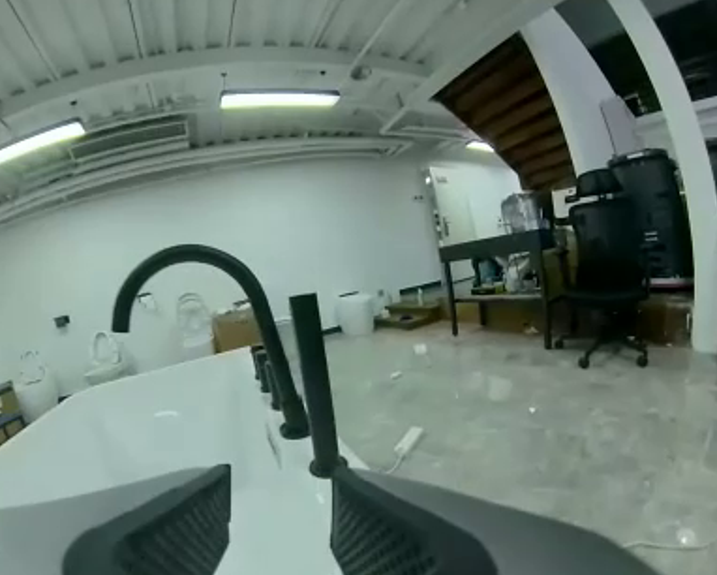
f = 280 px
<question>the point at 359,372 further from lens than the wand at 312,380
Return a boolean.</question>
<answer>true</answer>
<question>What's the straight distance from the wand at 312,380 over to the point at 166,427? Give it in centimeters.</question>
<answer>It comes to 94.9 cm.</answer>
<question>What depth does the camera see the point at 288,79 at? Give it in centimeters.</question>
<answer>The camera is 278.2 cm from the point at 288,79.</answer>
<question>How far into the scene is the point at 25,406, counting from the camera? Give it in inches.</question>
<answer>Depth: 62.4 in.</answer>
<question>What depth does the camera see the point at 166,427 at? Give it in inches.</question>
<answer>31.6 in, roughly.</answer>
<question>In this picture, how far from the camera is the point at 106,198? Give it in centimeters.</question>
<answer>That's 274.7 cm.</answer>
